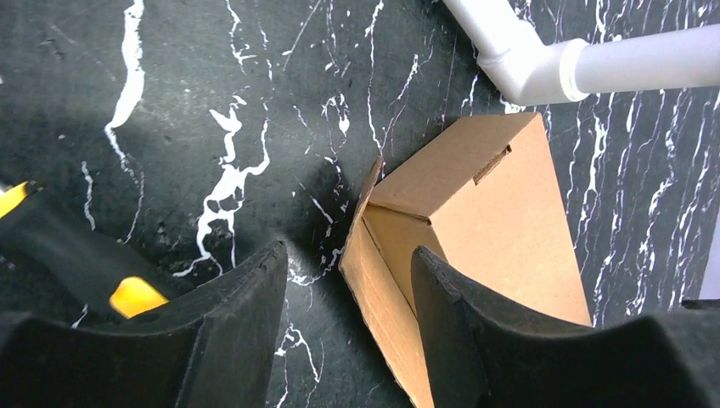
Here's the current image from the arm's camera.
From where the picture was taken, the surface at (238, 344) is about 8.8 cm away.
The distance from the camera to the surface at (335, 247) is 19.5 cm.
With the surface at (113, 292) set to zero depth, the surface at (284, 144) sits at 4.8 cm.
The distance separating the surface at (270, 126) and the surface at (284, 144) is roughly 1.1 cm.
